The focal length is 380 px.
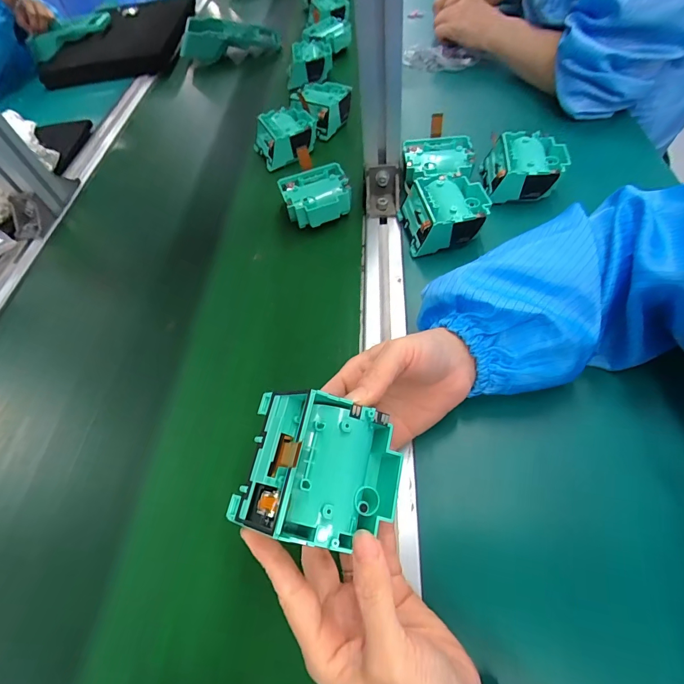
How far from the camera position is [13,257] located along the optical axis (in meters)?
0.47

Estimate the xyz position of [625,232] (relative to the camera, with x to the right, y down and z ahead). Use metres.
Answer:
(0.205, -0.079, 0.277)

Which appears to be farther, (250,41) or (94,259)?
(250,41)

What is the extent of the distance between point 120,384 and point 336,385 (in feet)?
1.63

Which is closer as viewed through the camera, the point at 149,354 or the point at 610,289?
the point at 610,289

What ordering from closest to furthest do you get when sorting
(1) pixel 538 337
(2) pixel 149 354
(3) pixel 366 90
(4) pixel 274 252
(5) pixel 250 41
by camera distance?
(1) pixel 538 337 < (3) pixel 366 90 < (4) pixel 274 252 < (2) pixel 149 354 < (5) pixel 250 41

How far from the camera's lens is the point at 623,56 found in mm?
427

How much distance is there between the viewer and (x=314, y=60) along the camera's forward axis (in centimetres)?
62.1

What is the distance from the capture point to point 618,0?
398mm

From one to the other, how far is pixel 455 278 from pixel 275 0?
1.19 meters

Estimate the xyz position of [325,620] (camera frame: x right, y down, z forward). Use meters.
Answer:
(-0.008, 0.141, 0.193)

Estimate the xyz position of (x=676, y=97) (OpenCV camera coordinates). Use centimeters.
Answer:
(43.6, -31.9, 49.9)

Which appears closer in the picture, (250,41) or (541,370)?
(541,370)

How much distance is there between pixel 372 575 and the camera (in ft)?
0.59

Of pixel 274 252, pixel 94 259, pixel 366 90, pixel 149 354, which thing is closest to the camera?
pixel 366 90

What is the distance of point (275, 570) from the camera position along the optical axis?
0.19 meters

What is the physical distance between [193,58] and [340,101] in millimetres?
428

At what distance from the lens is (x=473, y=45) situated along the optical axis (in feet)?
2.00

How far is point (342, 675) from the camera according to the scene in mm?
177

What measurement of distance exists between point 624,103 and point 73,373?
81.9 cm

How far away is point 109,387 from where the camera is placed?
601mm

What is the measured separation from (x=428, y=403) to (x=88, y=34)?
3.391 ft

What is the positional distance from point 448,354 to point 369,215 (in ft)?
0.80
